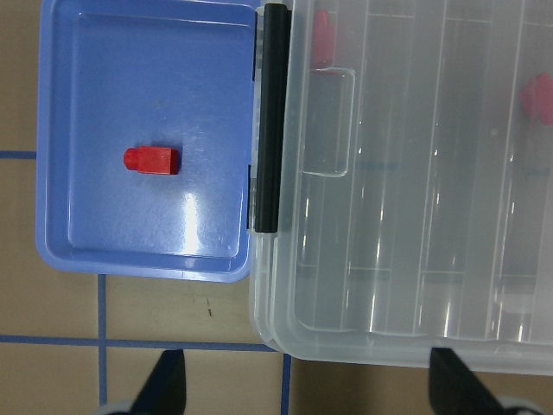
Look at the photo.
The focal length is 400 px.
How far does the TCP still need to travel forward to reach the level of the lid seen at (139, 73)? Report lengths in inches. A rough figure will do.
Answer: 13 in.
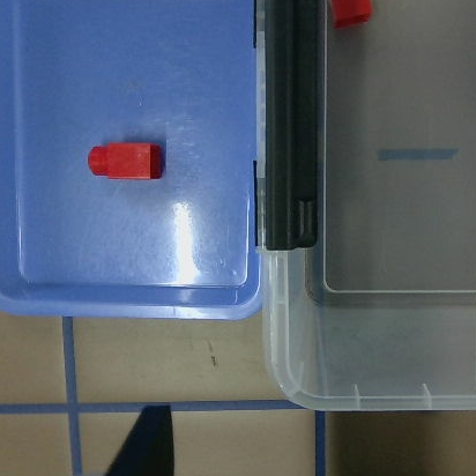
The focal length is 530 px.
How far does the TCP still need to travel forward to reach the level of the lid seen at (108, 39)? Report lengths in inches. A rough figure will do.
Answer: 13 in.
